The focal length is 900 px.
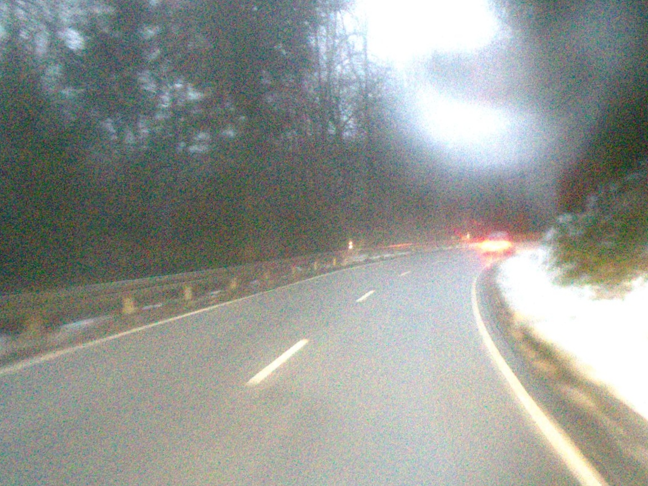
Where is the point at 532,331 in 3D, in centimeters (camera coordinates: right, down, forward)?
(337, 137, 1427)

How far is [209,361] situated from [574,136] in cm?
3041

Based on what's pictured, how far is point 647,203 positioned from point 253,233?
21287 millimetres

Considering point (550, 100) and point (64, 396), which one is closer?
point (64, 396)

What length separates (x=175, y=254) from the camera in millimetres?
32713

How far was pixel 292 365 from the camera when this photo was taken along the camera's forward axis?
11.4m

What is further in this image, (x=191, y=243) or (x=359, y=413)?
(x=191, y=243)

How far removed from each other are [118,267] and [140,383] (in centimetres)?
1691

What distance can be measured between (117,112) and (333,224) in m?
26.1

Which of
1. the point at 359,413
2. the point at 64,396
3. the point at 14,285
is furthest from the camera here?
the point at 14,285

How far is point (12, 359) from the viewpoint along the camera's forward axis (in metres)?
11.7

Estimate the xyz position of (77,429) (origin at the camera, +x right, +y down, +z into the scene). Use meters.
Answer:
(-2.08, 1.51, 7.86)

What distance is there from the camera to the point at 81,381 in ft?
33.4

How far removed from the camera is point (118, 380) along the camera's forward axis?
10307mm

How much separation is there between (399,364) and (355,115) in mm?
48722

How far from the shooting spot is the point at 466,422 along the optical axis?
780 cm

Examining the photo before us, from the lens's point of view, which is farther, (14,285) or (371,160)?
(371,160)

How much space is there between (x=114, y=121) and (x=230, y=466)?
25.0 metres

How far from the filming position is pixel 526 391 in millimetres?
9400

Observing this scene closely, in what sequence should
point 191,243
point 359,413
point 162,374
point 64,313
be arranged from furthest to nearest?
point 191,243, point 64,313, point 162,374, point 359,413

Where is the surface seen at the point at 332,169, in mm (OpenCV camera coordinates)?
(559, -4544, 58333)

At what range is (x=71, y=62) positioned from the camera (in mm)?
25530

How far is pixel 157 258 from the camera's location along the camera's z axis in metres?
28.1
